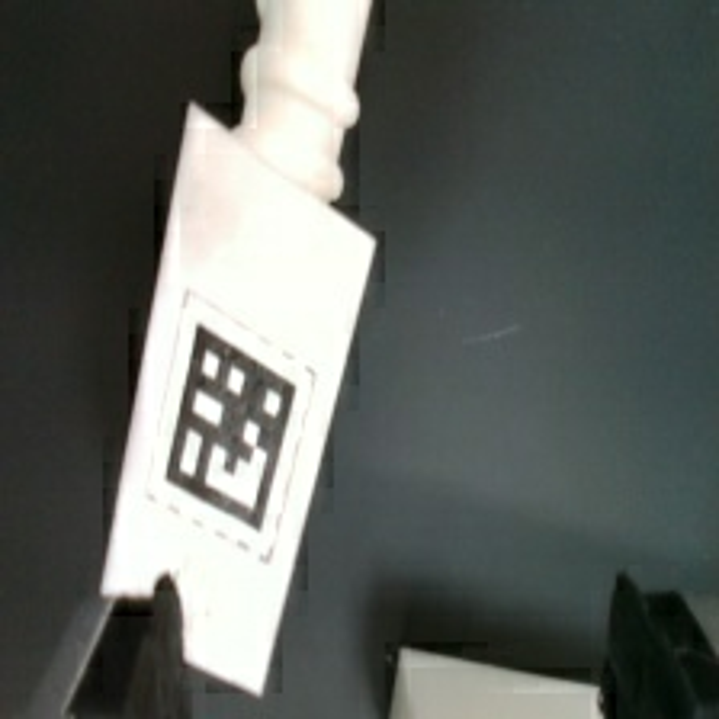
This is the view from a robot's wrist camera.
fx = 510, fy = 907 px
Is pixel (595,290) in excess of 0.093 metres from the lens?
Yep.

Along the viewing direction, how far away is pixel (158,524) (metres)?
0.103 metres.

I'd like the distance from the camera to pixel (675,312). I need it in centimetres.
14.4 centimetres.

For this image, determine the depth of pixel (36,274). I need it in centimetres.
12.3 centimetres.

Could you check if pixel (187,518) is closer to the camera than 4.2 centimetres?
Nope.

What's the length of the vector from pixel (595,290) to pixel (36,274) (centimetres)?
14.4 centimetres.

